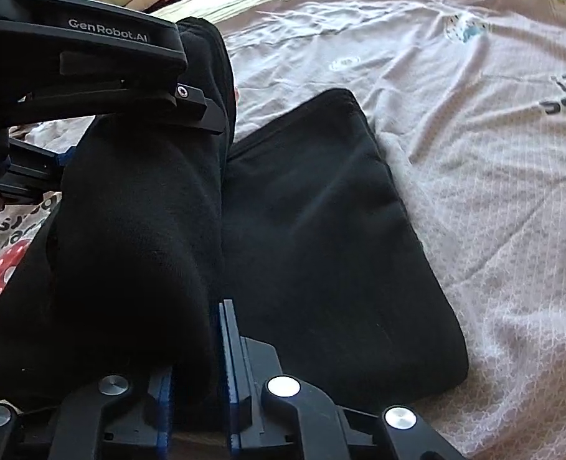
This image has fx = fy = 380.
Where along the depth axis is the strawberry quilt at (515, 195), counting from the camera? In m, please. Just the number. -> 0.178
Can you tell how far the spot at (47, 437) is from the camera? In m, please. Just the number. -> 0.058
Has the spot at (279, 5) got more than 1 metre of space between it and the camera? Return a boolean. -> False
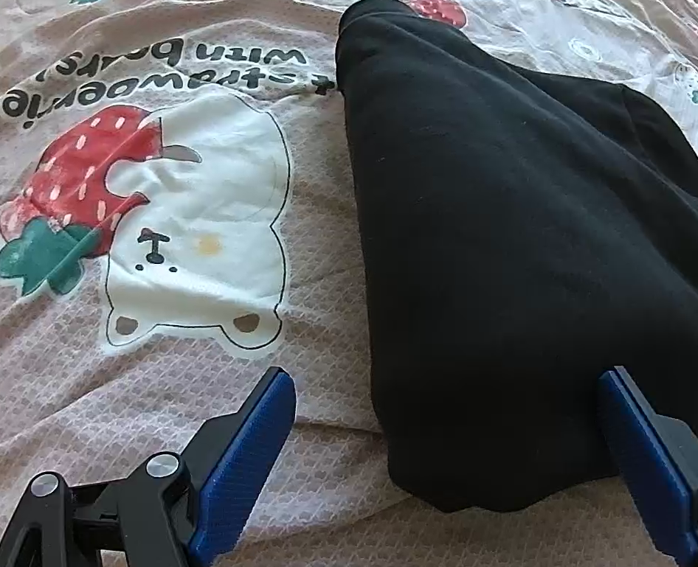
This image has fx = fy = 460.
Where along the depth axis is the bedsheet at (75, 380), counting from the camera? In m, please. Just the number. -> 0.143
Can you tell how far the spot at (339, 172) is from the camera? In m, please. Just the number. -> 0.213
Has the spot at (629, 324) got more than 0.05 metres of space between it and the camera? Return a boolean. -> True
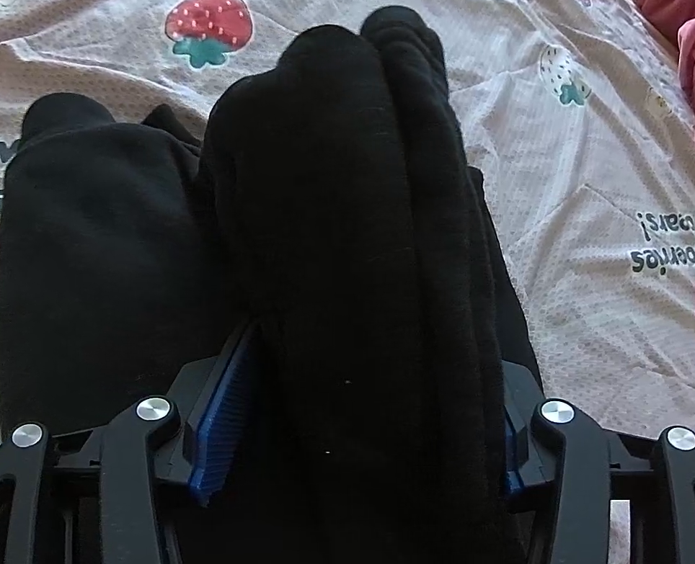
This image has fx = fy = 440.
Where along the depth axis is the black garment at (338, 207), counting from the camera? In m, please. Just the number. -> 0.099
Can you tell how far the spot at (10, 325) is from the camera? In m, please. Just the number. -> 0.115
Has the spot at (529, 40) got more than 0.2 metres of space between it and the camera? Return a boolean. -> True
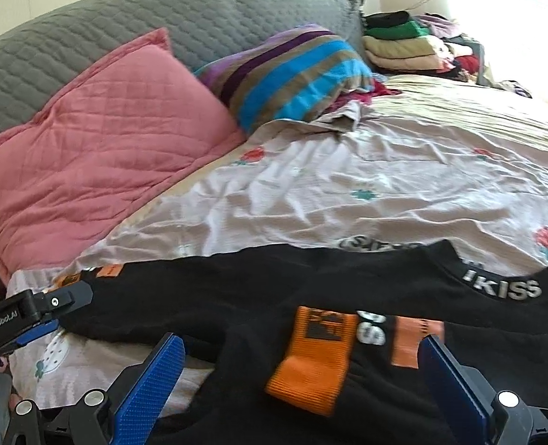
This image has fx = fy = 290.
Where along the depth axis is the spot at (236, 236), counting from the camera? In m, please. Just the number. -> 0.387
Can you tell how far the wrinkled pale floral bedsheet at (398, 183) is from the camera? In m, please. Just the number. -> 0.420
Has the spot at (490, 264) got more than 0.2 metres of space between it and the camera? Return a boolean. -> True
